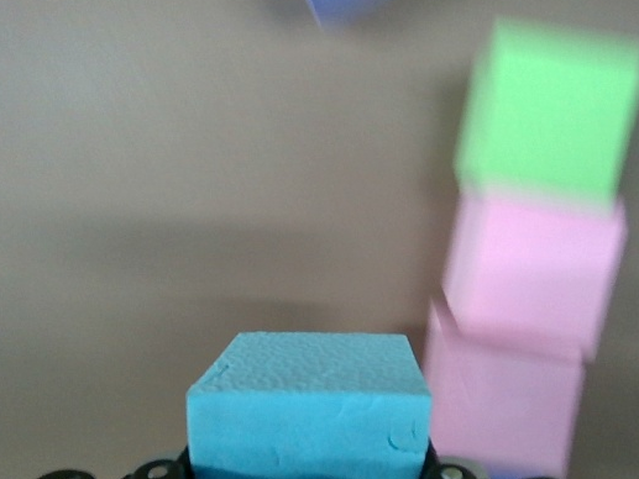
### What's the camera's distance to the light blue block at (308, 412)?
About 11.2 cm.

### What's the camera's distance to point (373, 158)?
About 26.0 cm.

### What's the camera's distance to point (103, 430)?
About 30.7 cm.

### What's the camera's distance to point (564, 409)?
About 20.2 cm.

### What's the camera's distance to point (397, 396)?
About 11.1 cm.

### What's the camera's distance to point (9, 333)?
About 30.8 cm.

